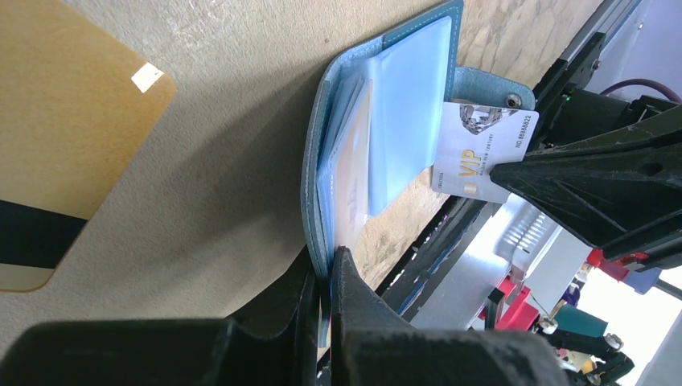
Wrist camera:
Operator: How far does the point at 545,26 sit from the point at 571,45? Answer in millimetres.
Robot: A string stretched from the point at 571,45 to the point at 545,26 would measure 112 millimetres.
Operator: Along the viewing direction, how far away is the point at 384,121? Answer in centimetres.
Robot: The point at 384,121 has a depth from the camera of 15.8 centimetres.
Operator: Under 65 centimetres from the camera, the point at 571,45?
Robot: yes
